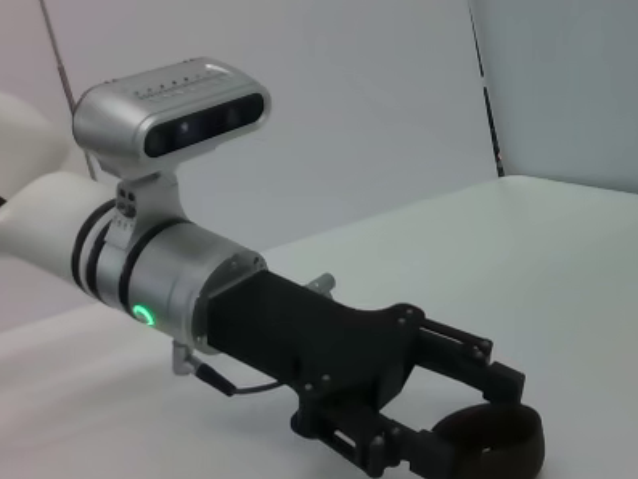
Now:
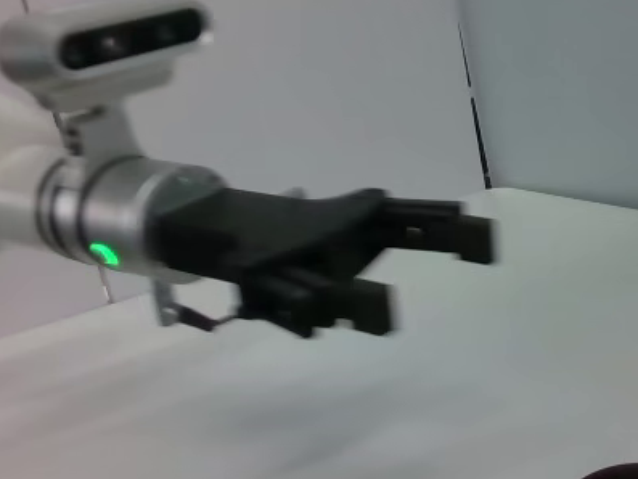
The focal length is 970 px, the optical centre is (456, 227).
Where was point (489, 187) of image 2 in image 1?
[501, 174]
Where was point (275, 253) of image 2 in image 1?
moved
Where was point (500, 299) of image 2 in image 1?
[515, 286]
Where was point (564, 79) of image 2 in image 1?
[577, 67]
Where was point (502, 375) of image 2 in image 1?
[519, 360]
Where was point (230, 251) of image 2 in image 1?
moved
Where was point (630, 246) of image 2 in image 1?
out of view
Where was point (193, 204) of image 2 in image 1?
moved
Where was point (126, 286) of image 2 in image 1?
hidden
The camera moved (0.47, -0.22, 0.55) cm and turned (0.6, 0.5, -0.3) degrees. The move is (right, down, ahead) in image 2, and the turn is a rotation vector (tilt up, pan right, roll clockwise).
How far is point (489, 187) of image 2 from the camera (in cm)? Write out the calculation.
In image 1: (501, 174)
Lens distortion: small
Corrected for the turn = (501, 174) rotated by (-0.6, -0.5, 0.3) degrees = (493, 184)
Parallax in x = 493 − 489 = 4 px, too small to triangulate
Depth by eye ≈ 103.7 cm
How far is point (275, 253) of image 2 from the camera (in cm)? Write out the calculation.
In image 1: it moved, so can't triangulate
Depth by eye ≈ 40.8 cm
